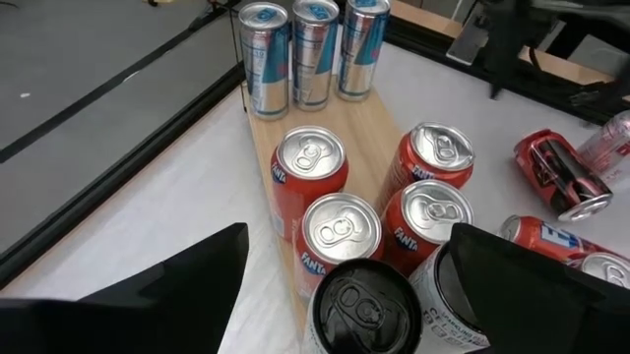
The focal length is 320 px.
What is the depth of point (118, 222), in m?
0.378
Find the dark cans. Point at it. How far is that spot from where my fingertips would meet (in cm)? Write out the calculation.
Where the fingertips would meet: at (347, 235), depth ≈ 11.0 cm
Dark cans: at (345, 289), depth ≈ 16.1 cm
Forward = object depth - fingertip depth = 16.1 - 11.0 = 5.1 cm
Right of the fingertips ≈ 0.4 cm
Down from the fingertips ≈ 3.6 cm
Distance = √(forward² + right² + down²) = √(5.1² + 0.4² + 3.6²) = 6.3 cm
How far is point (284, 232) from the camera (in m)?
0.316
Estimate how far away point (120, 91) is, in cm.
174.2
